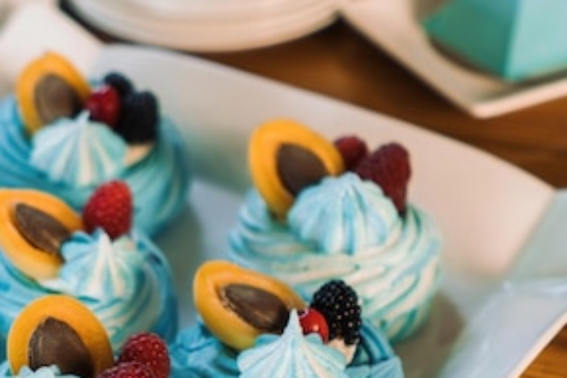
[request] Estimate depth: the spot at pixel column 511, row 63.
1. 130.1 centimeters
2. 79.9 centimeters
3. 211.9 centimeters
4. 345.1 centimeters
[reply] 2
[request] What depth would a depth sensor at the camera report for the glossy apricot garnish @ column 241, row 302?
1. 289.8 centimeters
2. 175.9 centimeters
3. 106.7 centimeters
4. 64.7 centimeters
[reply] 4
[request] Which object, the spot at pixel column 438, row 12 or the spot at pixel column 120, row 220, has more distance to the camera?
1. the spot at pixel column 438, row 12
2. the spot at pixel column 120, row 220
[reply] 1
[request] Would you say the spot at pixel column 370, row 28 sits under 100 centimeters away from the camera?
1. No
2. Yes
[reply] 2
